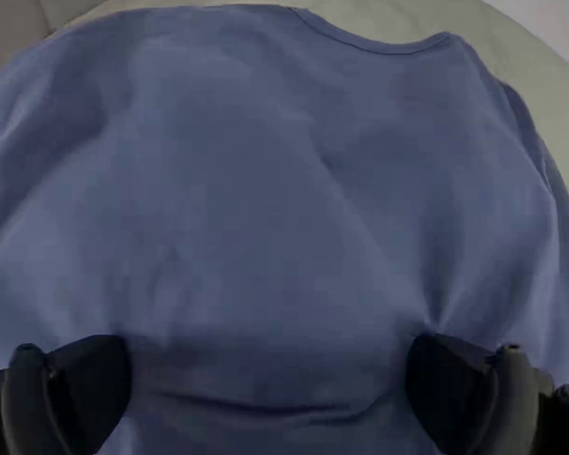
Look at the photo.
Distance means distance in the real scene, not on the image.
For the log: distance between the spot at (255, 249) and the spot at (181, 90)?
3.1 inches.
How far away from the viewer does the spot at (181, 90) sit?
4.2 inches.
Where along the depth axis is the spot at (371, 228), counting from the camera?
4.2 inches.
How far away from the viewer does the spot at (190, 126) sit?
4.1 inches.
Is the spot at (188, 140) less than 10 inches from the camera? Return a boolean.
True
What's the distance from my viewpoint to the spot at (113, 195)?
3.9 inches.
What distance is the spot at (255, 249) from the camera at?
4.0 inches.
